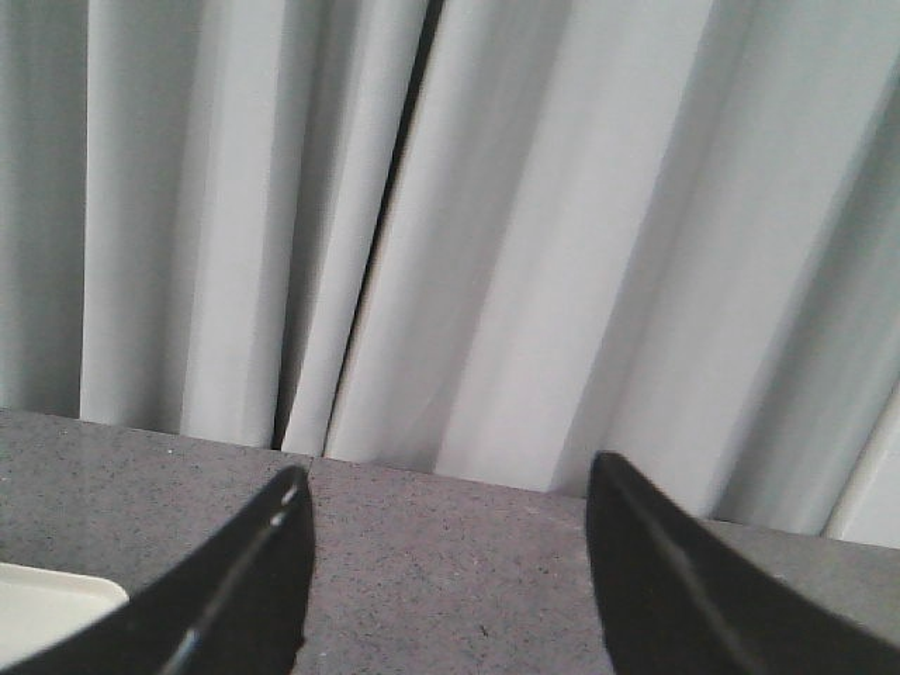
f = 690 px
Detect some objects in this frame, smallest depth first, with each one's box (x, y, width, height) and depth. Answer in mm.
1. white tray: [0, 562, 128, 106], 470 mm
2. white curtain: [0, 0, 900, 536], 653 mm

